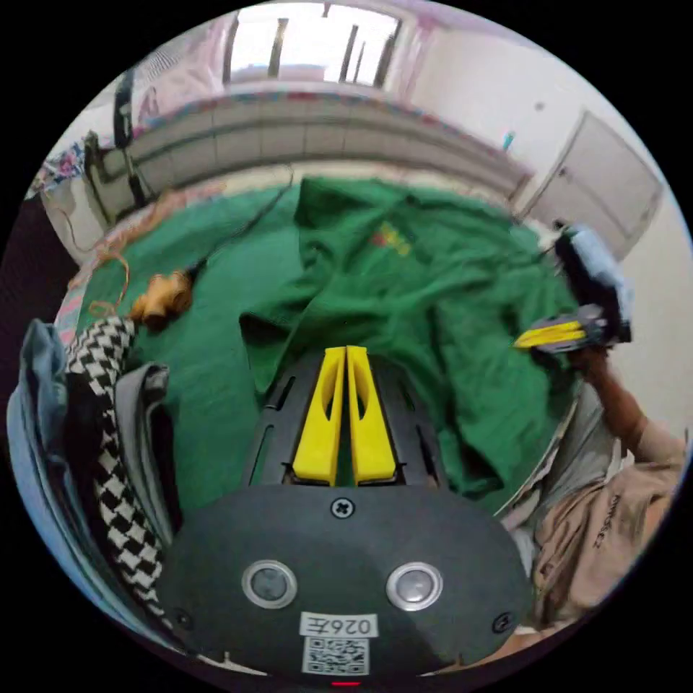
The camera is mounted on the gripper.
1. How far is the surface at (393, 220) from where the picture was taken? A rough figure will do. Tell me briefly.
About 39 centimeters from the camera.
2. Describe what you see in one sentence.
My yellow-fingered gripper is over a green garment spread on a green surface, with folded clothes to the left, a small tan object nearby, and a person on the right holding another yellow-fingered gripper.
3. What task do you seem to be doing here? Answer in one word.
Folding
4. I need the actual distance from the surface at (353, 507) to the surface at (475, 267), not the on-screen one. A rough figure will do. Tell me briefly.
About 49 centimeters, straight-line.
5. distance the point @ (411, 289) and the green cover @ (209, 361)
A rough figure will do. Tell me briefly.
About 31 centimeters, straight-line.
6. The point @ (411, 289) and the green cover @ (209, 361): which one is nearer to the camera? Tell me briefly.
The green cover, I think.
